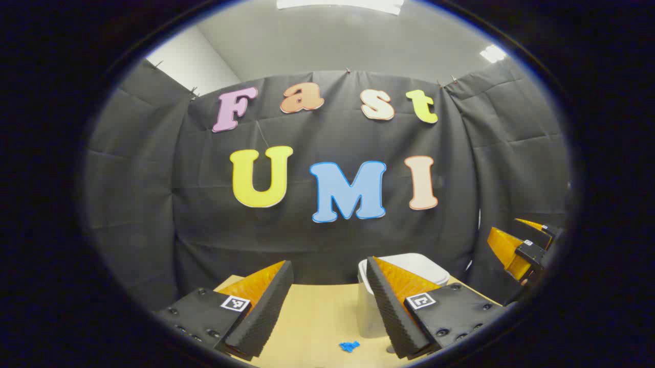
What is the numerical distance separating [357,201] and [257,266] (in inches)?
28.29

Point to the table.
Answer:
[317, 317]

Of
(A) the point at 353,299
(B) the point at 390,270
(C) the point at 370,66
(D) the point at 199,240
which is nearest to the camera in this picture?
(B) the point at 390,270

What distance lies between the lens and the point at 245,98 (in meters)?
0.86

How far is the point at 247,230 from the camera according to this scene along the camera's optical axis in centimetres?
80.3

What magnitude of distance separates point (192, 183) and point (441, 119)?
5.737 feet

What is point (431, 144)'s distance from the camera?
84.9 cm

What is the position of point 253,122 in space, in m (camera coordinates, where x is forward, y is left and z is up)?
(0.850, 0.448, 0.447)

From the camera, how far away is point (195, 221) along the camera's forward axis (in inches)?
30.59

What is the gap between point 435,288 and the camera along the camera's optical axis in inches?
2.75

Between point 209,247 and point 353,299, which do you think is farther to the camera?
point 209,247

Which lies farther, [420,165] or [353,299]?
[420,165]

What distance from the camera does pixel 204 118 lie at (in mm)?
842

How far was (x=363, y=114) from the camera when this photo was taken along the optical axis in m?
0.86

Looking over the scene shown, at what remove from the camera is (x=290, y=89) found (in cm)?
88.1

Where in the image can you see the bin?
(409, 268)

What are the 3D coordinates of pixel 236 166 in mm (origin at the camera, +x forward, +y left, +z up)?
(816, 508, 133)

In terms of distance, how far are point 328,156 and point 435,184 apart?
2.208 feet

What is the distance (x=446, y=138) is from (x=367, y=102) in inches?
23.53
